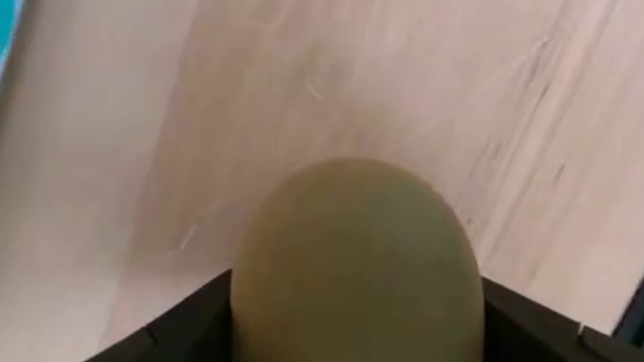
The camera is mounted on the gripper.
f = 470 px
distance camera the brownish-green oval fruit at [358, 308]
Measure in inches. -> That's 2.9 in.
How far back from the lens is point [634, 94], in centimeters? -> About 12.8 cm.
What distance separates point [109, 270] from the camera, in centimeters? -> I'd say 10.4 cm.
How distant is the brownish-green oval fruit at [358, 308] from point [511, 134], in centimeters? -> About 7.2 cm apart.
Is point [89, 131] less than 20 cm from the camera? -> yes
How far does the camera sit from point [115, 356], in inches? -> It's 2.5 in away.
